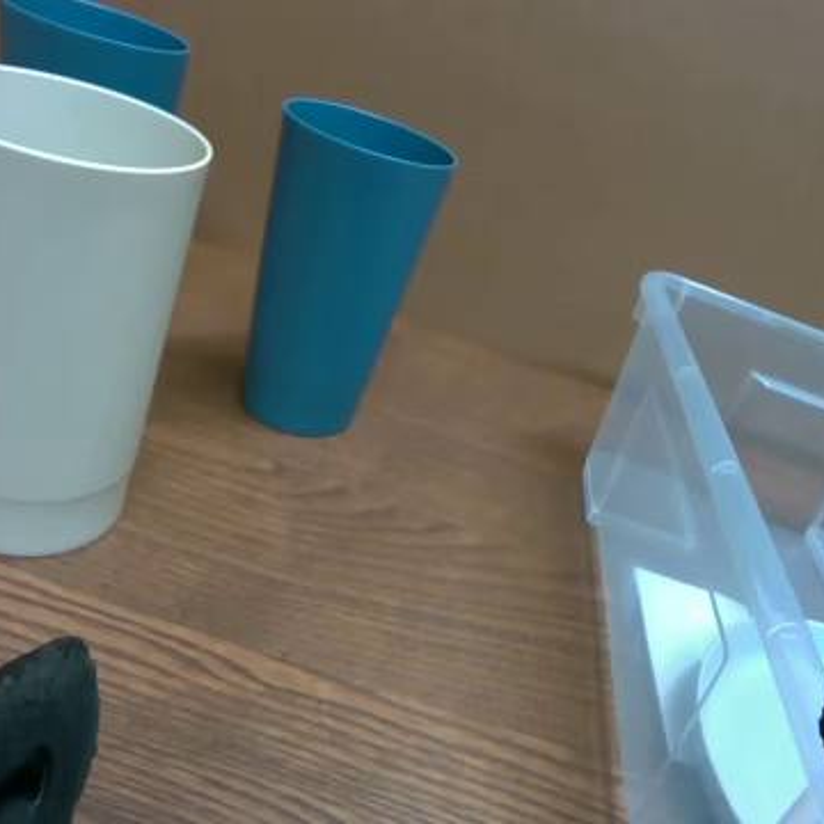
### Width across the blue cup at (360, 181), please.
7.4 cm

